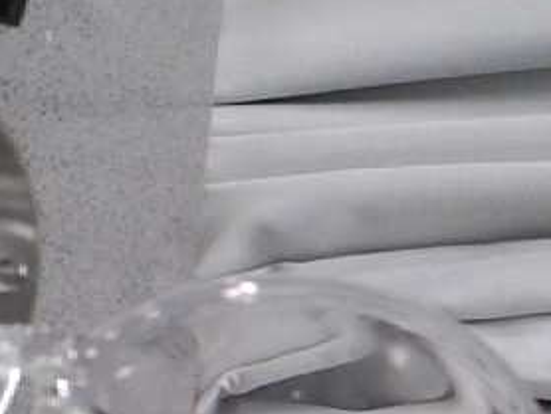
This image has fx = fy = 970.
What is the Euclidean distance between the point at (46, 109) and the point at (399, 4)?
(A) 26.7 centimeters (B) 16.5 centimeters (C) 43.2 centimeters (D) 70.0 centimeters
(A)
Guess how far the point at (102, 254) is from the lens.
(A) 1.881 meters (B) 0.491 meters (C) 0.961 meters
(B)
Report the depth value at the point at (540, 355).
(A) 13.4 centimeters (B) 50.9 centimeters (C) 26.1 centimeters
(B)
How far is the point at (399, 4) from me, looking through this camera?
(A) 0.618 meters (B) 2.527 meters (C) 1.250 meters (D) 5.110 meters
(A)
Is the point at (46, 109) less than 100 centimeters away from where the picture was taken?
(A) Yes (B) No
(A)
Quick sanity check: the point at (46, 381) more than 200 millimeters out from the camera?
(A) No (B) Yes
(A)
